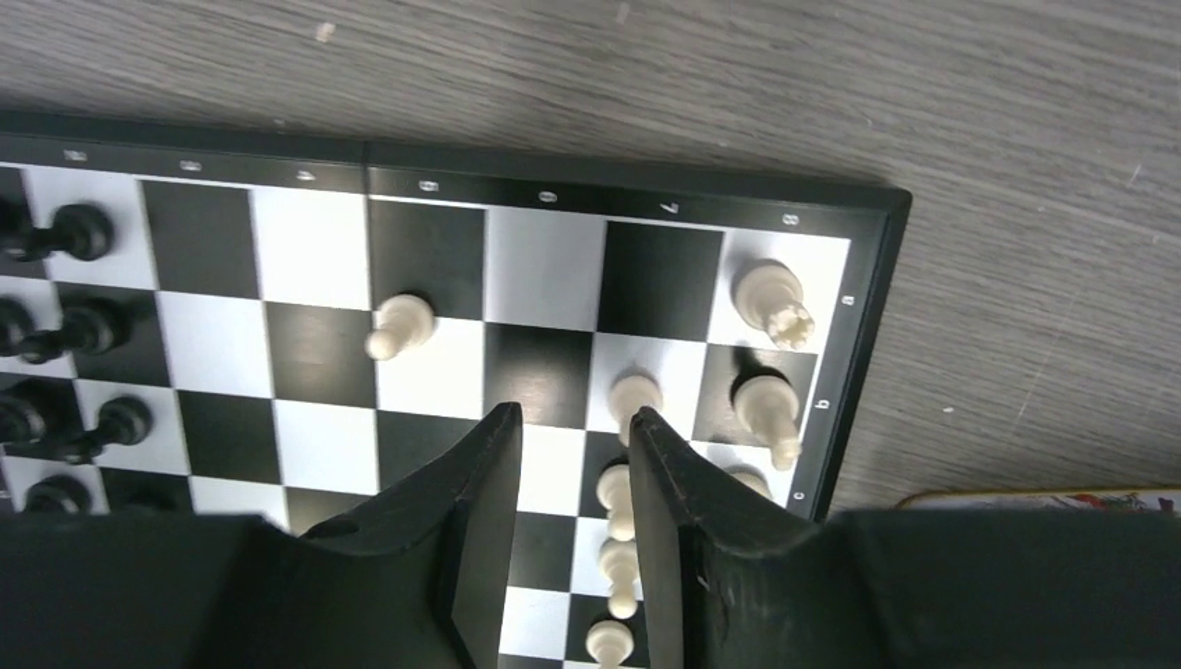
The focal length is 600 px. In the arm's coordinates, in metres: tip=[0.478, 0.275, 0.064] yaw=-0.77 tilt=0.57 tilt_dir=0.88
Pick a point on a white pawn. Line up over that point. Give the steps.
White pawn: at (637, 393)
Going straight down, the gripper lands at: (577, 375)
Gap right in the image ~ 0.017 m
Gap up in the image ~ -0.005 m
Image right, in the arm's axes = (cos(yaw), sin(yaw)) = (cos(-0.77), sin(-0.77)) = (0.718, -0.696)
Image up, in the arm's axes = (-sin(yaw), cos(yaw)) = (0.696, 0.718)
Move = gap right * image right + gap up * image up = 0.017 * (0.718, -0.696) + (-0.005) * (0.696, 0.718) = (0.009, -0.015) m
Goal = tip + move = (0.478, 0.275) + (0.009, -0.015) = (0.487, 0.260) m
Length of the move = sqrt(0.009**2 + (-0.015)**2) = 0.017 m
Already lined up (within 0.02 m)? 0.017 < 0.02, so yes
